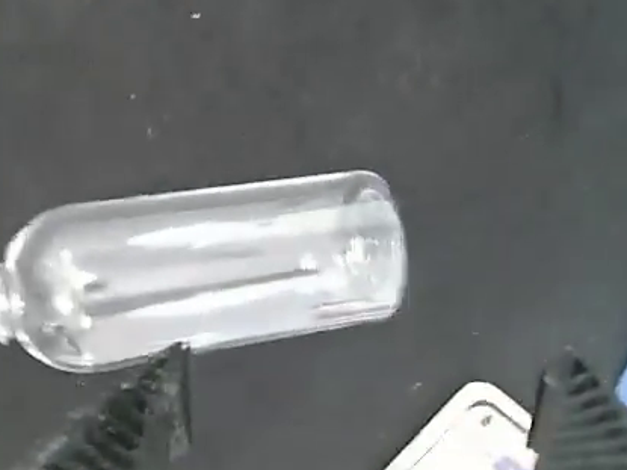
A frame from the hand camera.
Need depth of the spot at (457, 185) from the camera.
I'd say 21.5 centimeters.
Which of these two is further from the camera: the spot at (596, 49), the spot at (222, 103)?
The more distant is the spot at (596, 49).
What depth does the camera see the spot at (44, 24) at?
The depth is 15.8 centimeters.
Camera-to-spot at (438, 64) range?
It's 19.8 centimeters away.
